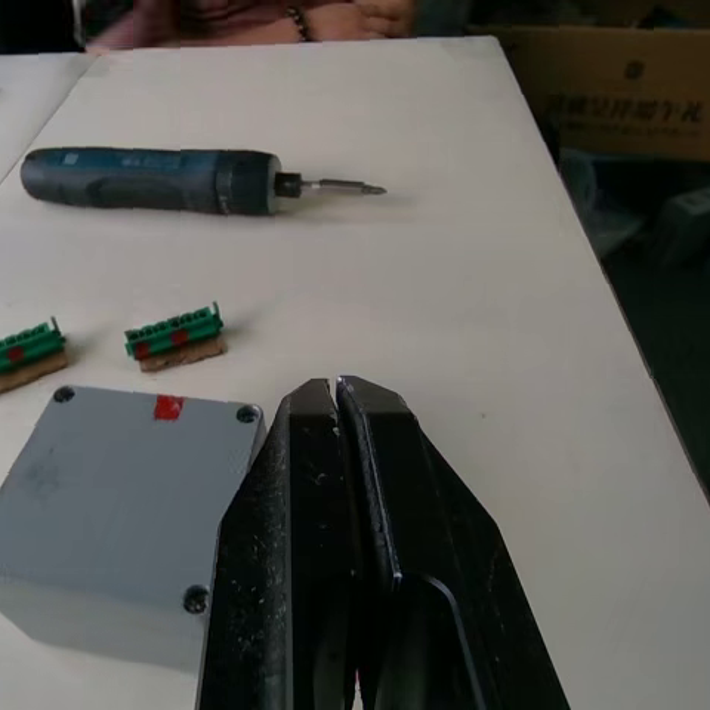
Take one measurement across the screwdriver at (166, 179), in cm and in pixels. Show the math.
Actual span ≈ 23.5 cm
Endpoints: (21, 173), (381, 188)
Span in the image = √((381 - 21)² + (188 - 173)²) = 360 px
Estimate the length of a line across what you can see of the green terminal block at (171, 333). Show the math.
Actual span ≈ 4.7 cm
Endpoints: (127, 348), (219, 317)
Span in the image = √((219 - 127)² + (348 - 317)²) = 97 px
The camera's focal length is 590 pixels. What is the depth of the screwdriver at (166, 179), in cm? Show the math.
Distance from the camera = focal length × actual span / span in the image = 590 × 23.5 / 360 = 38.5 cm
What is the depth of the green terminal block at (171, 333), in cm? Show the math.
Distance from the camera = focal length × actual span / span in the image = 590 × 4.7 / 97 = 28.6 cm
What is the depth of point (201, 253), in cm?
34.8
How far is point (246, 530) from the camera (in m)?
0.065
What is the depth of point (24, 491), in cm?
18.1
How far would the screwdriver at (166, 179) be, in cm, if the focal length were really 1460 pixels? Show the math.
Distance from the camera = focal length × actual span / span in the image = 1460 × 23.5 / 360 = 95.3 cm
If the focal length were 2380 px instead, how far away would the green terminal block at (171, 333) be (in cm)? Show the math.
Distance from the camera = focal length × actual span / span in the image = 2380 × 4.7 / 97 = 115.3 cm
